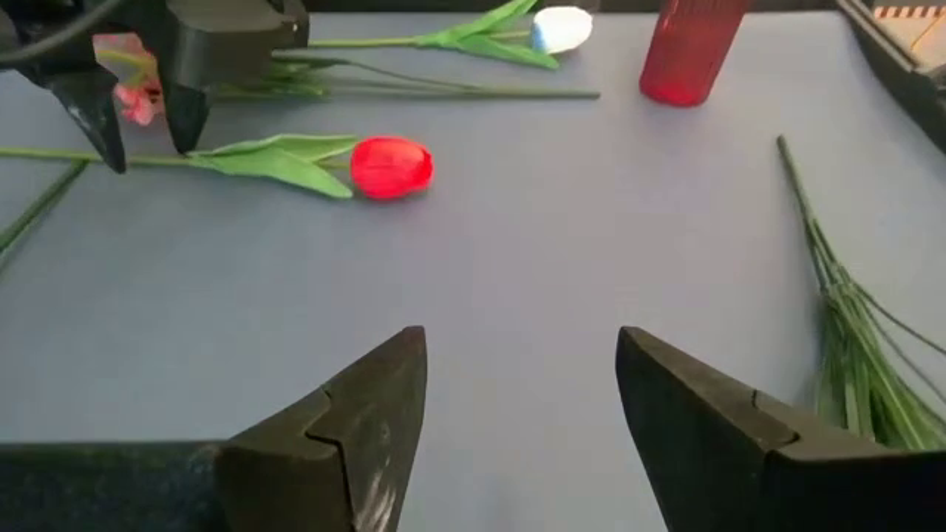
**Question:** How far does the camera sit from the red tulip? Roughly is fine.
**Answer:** The z-distance from the camera to the red tulip is 26 centimeters.

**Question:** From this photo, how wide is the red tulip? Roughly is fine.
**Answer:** The true width of the red tulip is 5 centimeters.

